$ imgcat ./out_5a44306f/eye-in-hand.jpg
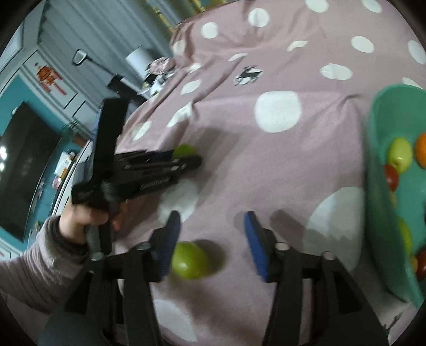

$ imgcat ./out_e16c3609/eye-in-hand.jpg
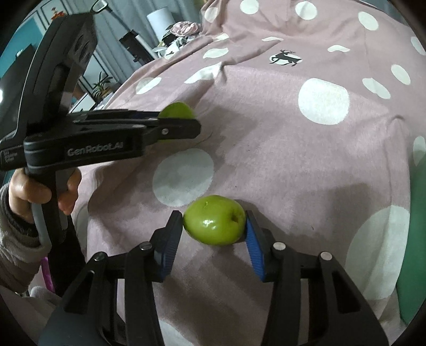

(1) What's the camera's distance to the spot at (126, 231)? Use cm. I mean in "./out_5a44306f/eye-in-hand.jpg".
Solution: Maybe 22.0 cm.
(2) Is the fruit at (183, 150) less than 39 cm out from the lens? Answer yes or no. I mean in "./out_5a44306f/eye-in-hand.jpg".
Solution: yes
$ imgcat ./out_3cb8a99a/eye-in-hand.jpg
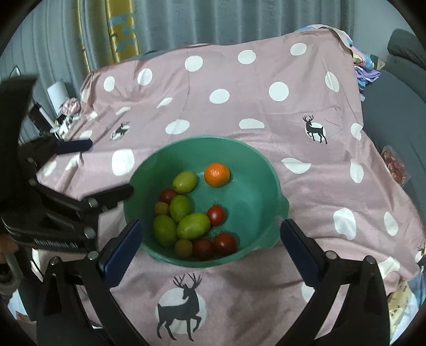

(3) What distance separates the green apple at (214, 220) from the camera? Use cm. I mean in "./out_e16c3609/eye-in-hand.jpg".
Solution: That's 9.8 cm.
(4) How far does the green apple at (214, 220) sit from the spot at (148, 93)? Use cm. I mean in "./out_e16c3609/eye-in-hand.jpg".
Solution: roughly 33.5 cm
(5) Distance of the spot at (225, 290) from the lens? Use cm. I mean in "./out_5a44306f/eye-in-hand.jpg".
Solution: I'd say 12.5 cm.
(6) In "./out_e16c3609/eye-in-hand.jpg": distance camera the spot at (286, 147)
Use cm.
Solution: The camera is 15.3 cm from the spot at (286, 147).
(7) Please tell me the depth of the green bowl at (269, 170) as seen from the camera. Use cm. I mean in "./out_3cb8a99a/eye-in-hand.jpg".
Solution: It's about 21.5 cm away.
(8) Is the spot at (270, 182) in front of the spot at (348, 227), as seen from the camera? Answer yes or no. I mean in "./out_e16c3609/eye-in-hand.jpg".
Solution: no
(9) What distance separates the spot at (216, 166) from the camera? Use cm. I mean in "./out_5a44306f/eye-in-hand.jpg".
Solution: That's 22.6 cm.
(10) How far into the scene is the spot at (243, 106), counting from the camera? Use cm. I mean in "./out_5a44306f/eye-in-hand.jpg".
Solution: It's about 23.8 cm away.
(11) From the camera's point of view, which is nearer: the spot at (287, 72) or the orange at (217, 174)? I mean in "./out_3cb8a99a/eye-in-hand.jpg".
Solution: the orange at (217, 174)
